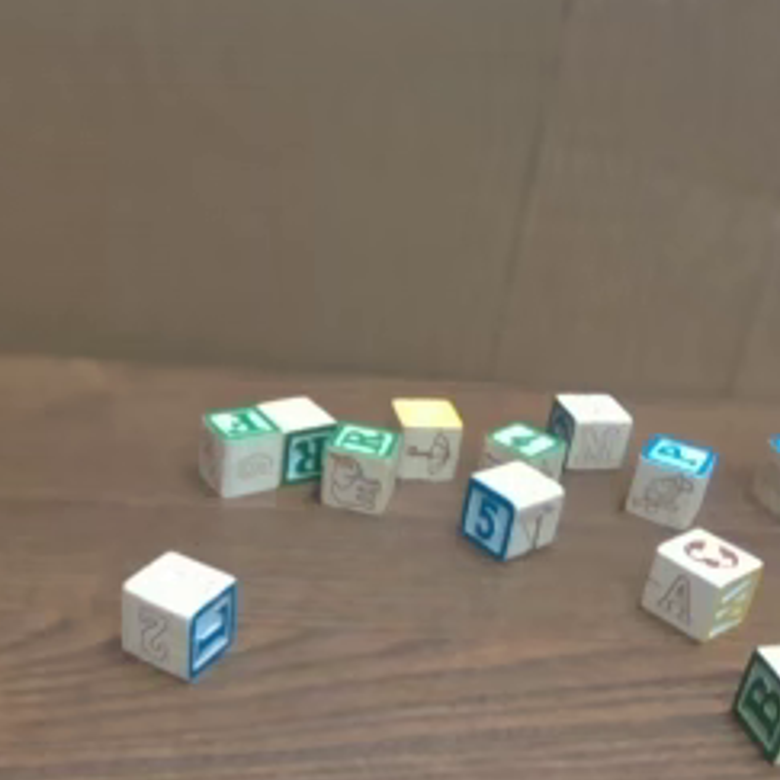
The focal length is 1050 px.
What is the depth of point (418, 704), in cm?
37.2
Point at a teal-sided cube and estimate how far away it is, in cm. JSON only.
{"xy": [303, 422], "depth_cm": 48.9}
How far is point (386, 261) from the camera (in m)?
0.599
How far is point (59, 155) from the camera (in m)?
0.574
